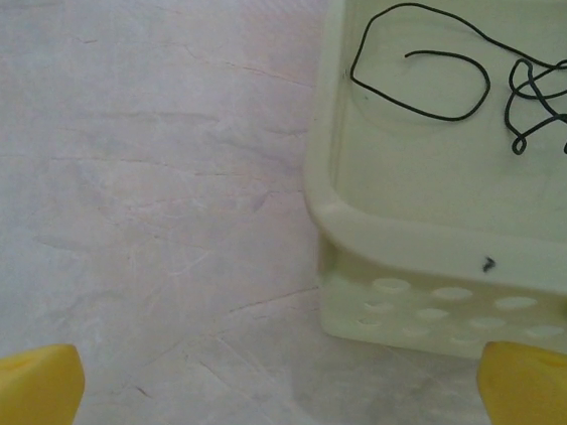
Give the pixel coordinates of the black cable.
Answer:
(441, 118)

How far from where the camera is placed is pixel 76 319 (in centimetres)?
14.6

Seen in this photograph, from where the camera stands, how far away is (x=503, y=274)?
0.068m

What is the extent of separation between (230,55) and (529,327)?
0.217m

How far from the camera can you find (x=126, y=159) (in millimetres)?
195

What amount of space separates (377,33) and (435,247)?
0.220 m

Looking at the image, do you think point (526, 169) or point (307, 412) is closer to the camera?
point (307, 412)

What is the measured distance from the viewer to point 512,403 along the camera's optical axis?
8.2cm

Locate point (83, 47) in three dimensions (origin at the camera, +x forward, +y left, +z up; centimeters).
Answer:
(25.4, 13.1, 10.7)

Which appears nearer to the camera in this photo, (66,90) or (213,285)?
(213,285)

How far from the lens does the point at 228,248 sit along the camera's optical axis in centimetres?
16.5

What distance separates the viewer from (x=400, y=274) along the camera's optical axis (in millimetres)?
87

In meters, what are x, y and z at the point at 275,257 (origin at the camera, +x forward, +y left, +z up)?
(0.163, 0.003, -0.018)

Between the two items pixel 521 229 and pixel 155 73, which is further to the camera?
pixel 155 73

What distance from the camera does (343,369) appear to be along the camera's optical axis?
0.137 m

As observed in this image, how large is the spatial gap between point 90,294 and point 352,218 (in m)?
0.123

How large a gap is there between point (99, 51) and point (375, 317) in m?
0.239

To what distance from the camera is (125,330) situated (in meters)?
0.144
